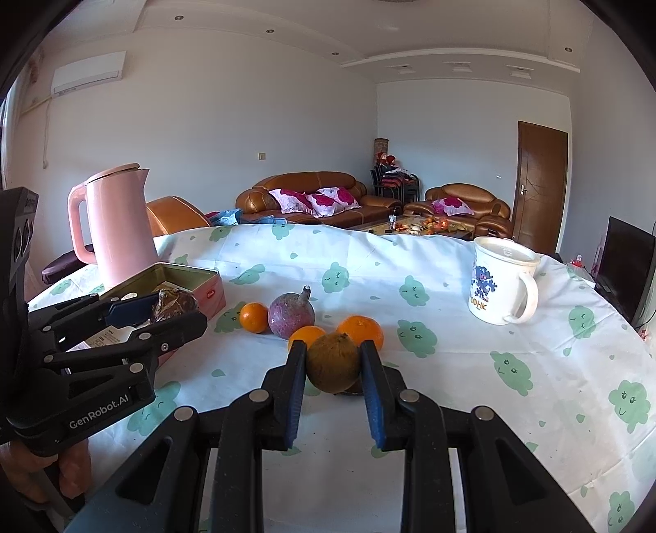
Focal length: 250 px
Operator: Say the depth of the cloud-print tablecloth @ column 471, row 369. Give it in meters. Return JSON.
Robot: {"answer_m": 0.213}
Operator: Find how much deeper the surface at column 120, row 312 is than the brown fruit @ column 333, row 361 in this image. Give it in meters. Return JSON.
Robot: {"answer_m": 0.021}
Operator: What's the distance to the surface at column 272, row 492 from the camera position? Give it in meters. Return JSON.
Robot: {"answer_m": 0.116}
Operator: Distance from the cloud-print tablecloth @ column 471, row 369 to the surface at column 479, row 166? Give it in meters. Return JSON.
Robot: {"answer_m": 4.184}
